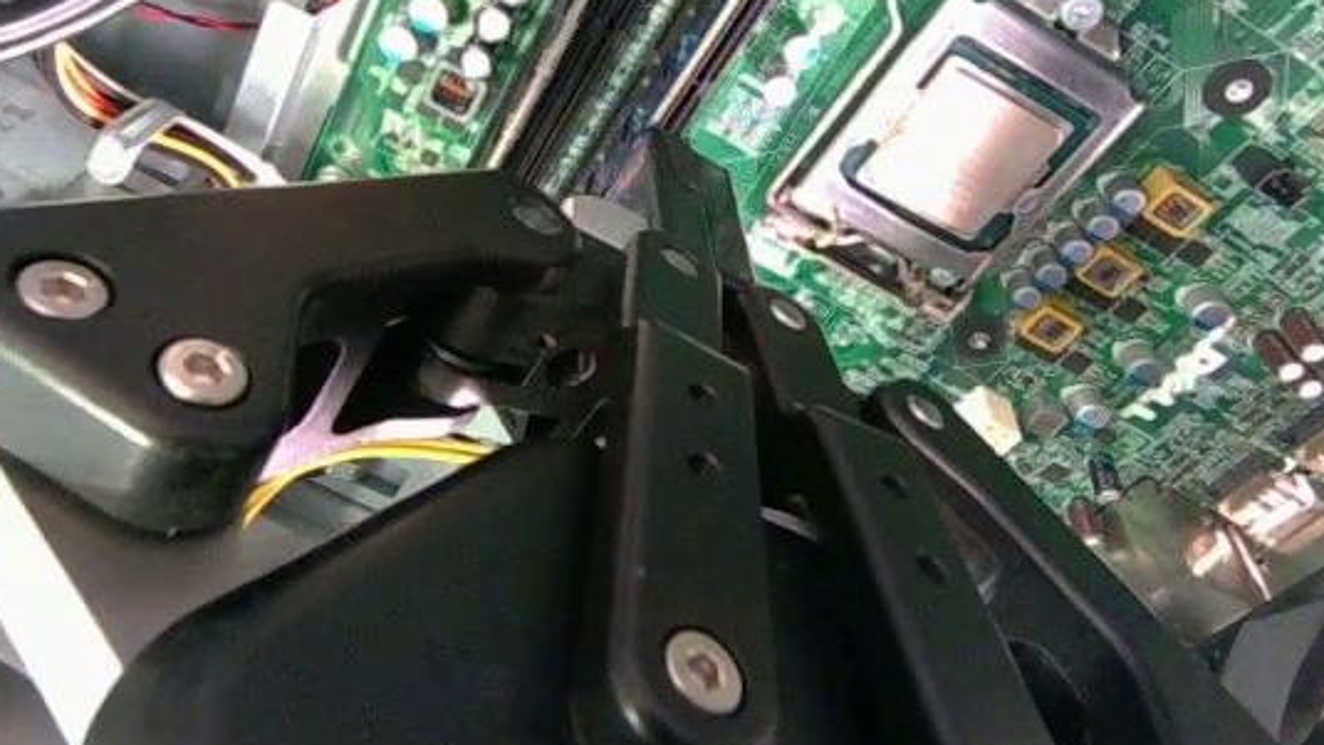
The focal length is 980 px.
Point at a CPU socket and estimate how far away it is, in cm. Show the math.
Pixel: (941, 157)
Edges: (843, 264), (1059, 28)
Apparent span = sqrt((1059 - 843)^2 + (264 - 28)^2) = 320 px
Physical span: about 6.6 cm
Depth = focal length * physical span / apparent span = 980 * 6.6 / 320 = 20.2 cm
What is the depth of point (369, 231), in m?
0.101
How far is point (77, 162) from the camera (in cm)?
19.9
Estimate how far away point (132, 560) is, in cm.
7.1
